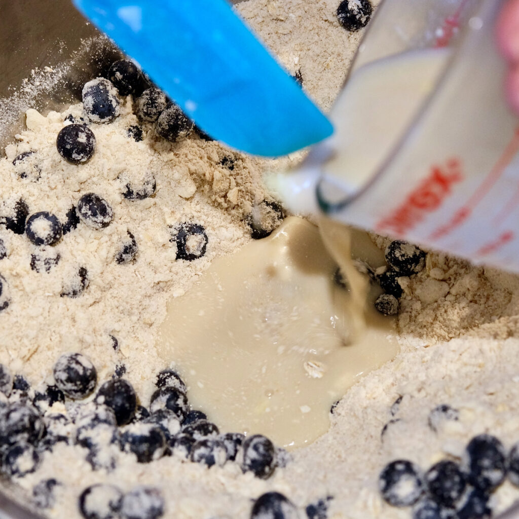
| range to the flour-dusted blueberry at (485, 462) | 206 mm |
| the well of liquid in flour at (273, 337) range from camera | 278 mm |
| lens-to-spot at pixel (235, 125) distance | 211 mm |
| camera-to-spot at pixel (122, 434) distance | 233 mm |
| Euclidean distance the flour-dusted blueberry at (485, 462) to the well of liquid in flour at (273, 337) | 91 mm |
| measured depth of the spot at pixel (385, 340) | 274 mm |
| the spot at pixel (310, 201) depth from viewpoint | 205 mm |
